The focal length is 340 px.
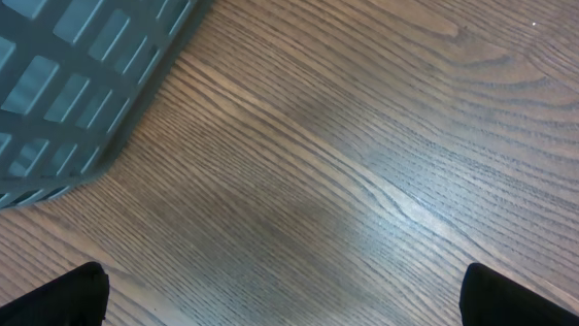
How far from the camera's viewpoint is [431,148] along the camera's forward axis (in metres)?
0.241

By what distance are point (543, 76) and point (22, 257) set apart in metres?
0.414

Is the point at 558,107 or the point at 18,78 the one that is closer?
the point at 18,78

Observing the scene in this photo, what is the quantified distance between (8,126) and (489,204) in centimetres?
27.7

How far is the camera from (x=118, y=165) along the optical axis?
0.253 m

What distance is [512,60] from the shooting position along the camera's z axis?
24.2 cm

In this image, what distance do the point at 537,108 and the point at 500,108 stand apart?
0.082ft

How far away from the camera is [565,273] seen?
0.746 feet

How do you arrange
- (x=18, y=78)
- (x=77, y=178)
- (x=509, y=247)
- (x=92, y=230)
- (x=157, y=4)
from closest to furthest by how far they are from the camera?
(x=18, y=78), (x=157, y=4), (x=77, y=178), (x=509, y=247), (x=92, y=230)

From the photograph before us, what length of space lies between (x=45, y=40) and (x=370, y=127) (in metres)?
0.195

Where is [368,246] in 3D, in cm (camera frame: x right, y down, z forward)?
(5.6, 5.9, 23.8)

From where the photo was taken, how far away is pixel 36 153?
0.157 metres

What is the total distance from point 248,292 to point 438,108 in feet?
0.624

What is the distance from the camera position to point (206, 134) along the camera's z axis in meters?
0.253

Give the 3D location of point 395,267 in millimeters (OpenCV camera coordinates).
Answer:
(74, 73, 235)

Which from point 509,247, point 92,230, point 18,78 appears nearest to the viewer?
point 18,78

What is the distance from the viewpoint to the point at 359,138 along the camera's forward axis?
245mm

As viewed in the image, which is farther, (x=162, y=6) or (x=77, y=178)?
(x=77, y=178)

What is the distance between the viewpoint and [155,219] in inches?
9.84

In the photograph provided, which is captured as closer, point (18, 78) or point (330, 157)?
point (18, 78)

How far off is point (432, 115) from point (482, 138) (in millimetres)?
38

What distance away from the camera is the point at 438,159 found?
0.240 m

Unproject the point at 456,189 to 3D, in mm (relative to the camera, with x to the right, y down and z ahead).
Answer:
(117, 18, 237)
